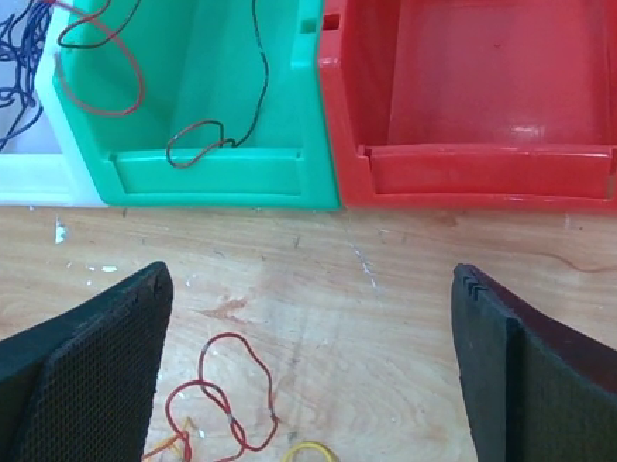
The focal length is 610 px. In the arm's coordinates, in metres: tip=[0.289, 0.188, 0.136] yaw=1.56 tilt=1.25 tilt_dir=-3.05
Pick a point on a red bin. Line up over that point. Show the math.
Red bin: pixel (506, 30)
Going straight down, the gripper lands at: (408, 346)
Gap right in the image ≈ 0.055 m
Gap up in the image ≈ 0.146 m
Image right, in the arm's axes = (cos(yaw), sin(yaw)) = (cos(1.56), sin(1.56)) = (0.011, 1.000)
Image up, in the arm's axes = (-sin(yaw), cos(yaw)) = (-1.000, 0.011)
Move = gap right × image right + gap up × image up = 0.055 × (0.011, 1.000) + 0.146 × (-1.000, 0.011) = (-0.145, 0.057) m
Target = tip + move = (0.289, 0.188) + (-0.145, 0.057) = (0.144, 0.245) m
Distance to move = √((-0.145)² + 0.057²) = 0.156 m
Already lined up (within 0.02 m)? 0.156 ≥ 0.02, so no
